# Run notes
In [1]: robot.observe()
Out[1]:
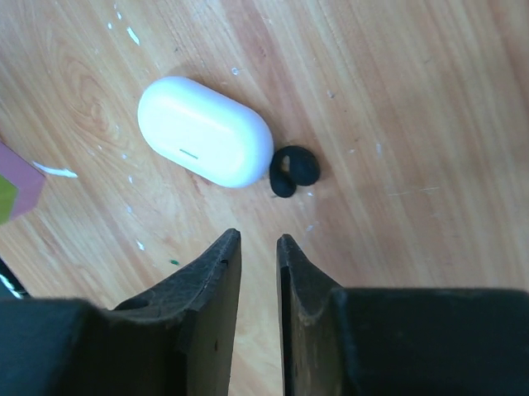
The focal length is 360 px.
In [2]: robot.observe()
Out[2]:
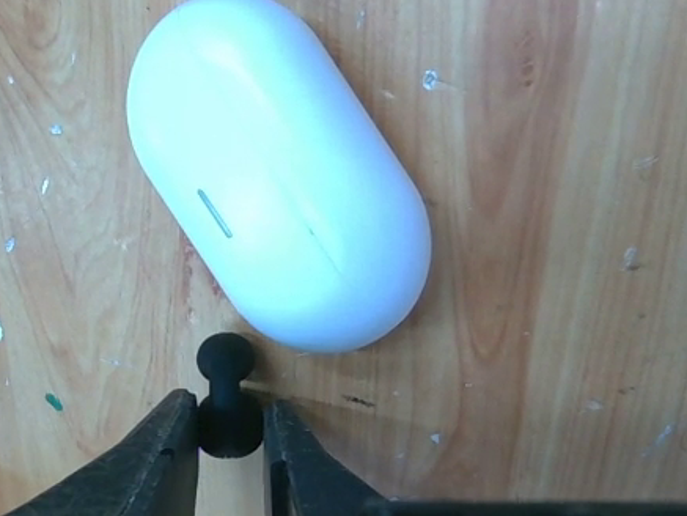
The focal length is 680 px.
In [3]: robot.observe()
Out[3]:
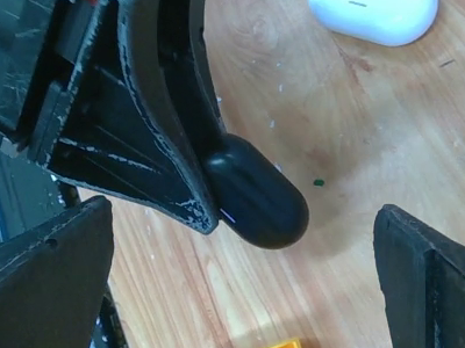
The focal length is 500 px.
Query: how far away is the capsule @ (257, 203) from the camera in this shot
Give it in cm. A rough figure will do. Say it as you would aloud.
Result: twenty-two centimetres
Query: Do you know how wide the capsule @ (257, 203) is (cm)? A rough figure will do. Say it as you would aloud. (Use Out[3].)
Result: three centimetres
